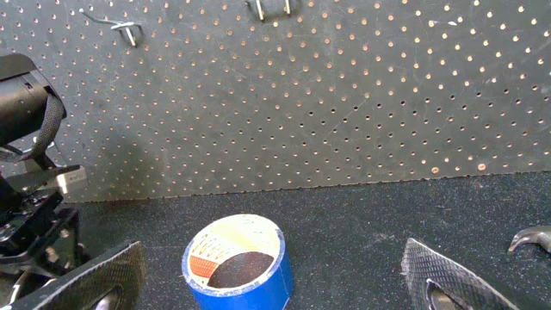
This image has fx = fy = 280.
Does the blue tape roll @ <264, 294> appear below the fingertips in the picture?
Yes.
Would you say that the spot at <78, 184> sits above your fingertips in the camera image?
Yes.
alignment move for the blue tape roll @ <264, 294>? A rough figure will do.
Roughly 8mm to the left and 119mm down.
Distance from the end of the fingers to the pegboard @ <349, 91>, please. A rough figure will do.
roughly 252mm
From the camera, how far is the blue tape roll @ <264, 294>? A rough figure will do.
Around 214mm.
